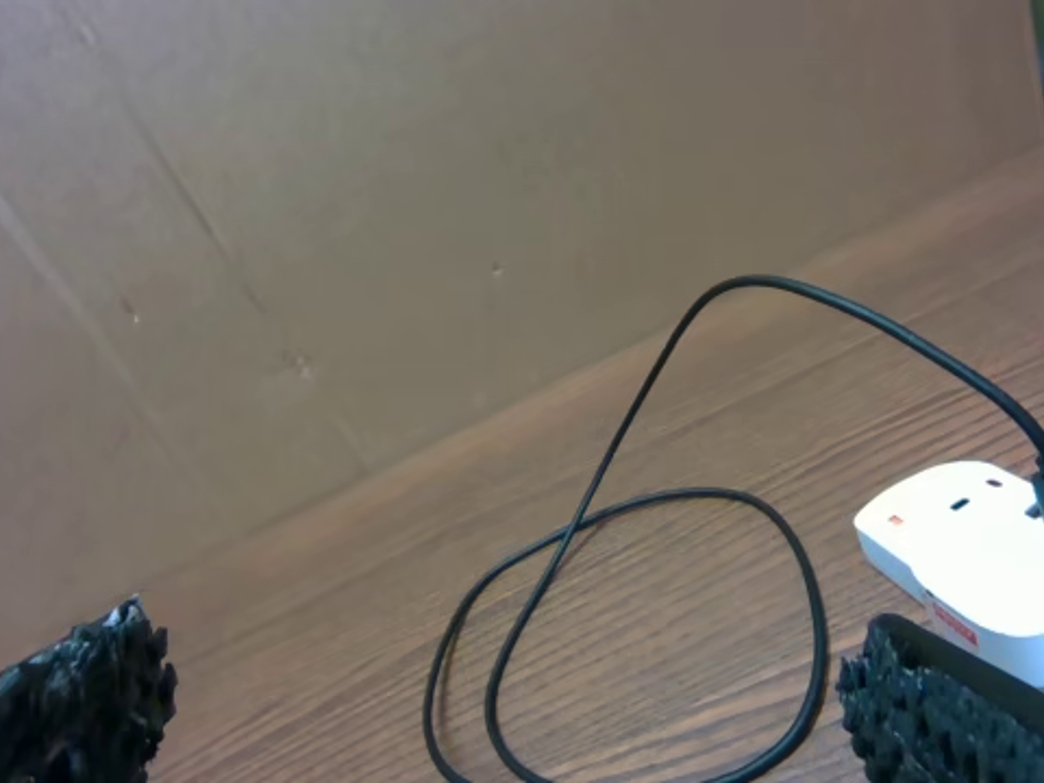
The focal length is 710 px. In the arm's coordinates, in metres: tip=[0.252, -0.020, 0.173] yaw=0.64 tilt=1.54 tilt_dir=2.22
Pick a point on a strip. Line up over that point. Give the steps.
Strip: pixel (1016, 553)
Where the gripper would land: below the picture
Error right in the picture ≈ 0.108 m
Error up in the picture ≈ 0.107 m
Picture right, in the arm's axes = (cos(yaw), sin(yaw)) = (cos(0.64), sin(0.64)) = (0.802, 0.597)
Picture up, in the arm's axes = (-sin(yaw), cos(yaw)) = (-0.597, 0.802)
Move = error right * picture right + error up * picture up = 0.108 * (0.802, 0.597) + 0.107 * (-0.597, 0.802) = (0.023, 0.150) m
Goal = tip + move = (0.252, -0.020) + (0.023, 0.150) = (0.275, 0.130) m
Distance to move = sqrt(0.023^2 + 0.150^2) = 0.152 m
Lined up before moving (within 0.02 m)? 0.152 >= 0.02, so no
